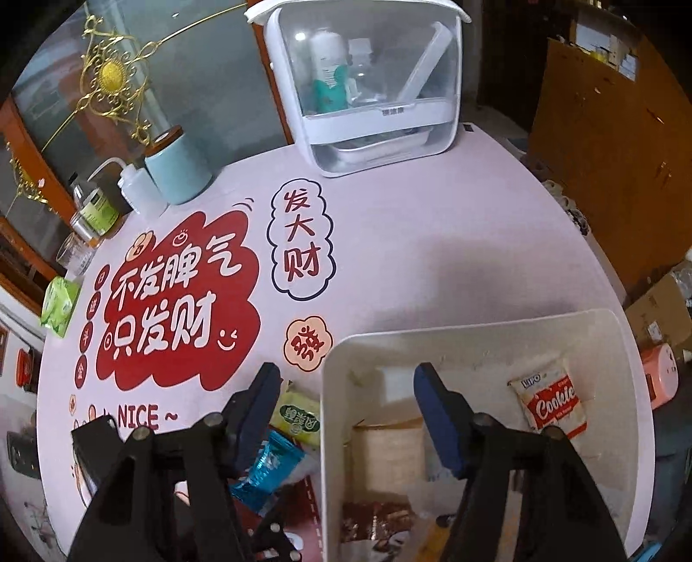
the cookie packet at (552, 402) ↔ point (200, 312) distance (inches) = 15.6
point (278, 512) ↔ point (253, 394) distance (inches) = 6.2
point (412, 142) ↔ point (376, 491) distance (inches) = 17.3
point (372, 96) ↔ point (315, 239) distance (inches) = 8.6
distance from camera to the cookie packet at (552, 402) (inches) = 6.7
